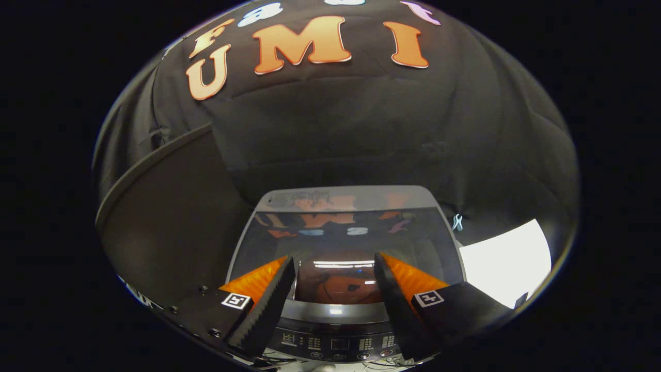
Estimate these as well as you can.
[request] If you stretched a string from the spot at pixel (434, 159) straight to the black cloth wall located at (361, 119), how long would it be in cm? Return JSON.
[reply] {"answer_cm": 46.6}
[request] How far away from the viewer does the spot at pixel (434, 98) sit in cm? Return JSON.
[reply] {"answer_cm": 54.3}
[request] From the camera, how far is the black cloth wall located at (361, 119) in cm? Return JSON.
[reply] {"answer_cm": 63.0}
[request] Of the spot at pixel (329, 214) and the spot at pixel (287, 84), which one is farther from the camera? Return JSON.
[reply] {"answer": "spot at pixel (287, 84)"}
